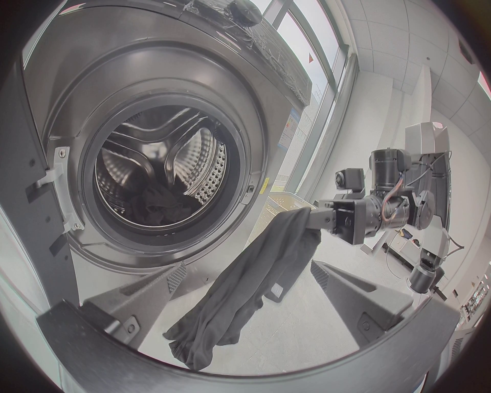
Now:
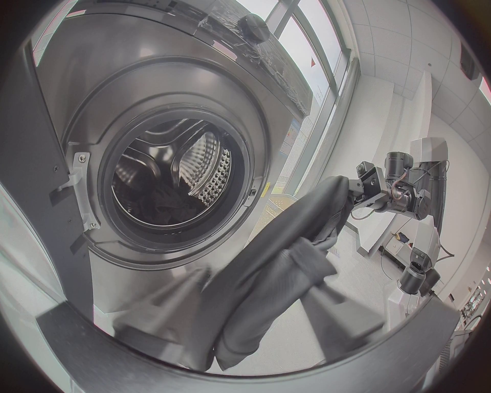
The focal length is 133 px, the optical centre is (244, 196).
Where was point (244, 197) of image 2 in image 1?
[241, 194]
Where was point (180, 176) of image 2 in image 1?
[176, 175]
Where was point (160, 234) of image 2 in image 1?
[151, 235]
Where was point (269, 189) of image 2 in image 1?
[268, 186]
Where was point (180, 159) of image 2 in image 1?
[174, 156]
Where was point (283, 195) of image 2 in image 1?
[284, 193]
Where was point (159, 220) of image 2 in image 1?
[151, 221]
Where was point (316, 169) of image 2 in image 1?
[316, 167]
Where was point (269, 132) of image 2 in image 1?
[266, 121]
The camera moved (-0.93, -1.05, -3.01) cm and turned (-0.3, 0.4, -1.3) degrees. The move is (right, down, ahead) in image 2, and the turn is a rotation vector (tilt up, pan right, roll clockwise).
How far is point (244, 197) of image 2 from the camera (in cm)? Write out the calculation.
In image 1: (241, 194)
Lens distortion: small
Corrected for the turn = (241, 194) rotated by (0.3, -0.4, 1.3) degrees = (240, 193)
Disparity in x = 240 - 244 = -4 px, too small to triangulate
Depth by eye ≈ 38.4 cm
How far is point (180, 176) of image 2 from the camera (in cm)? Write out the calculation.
In image 1: (176, 175)
Lens distortion: too large to triangulate
Depth by eye ≈ 51.7 cm
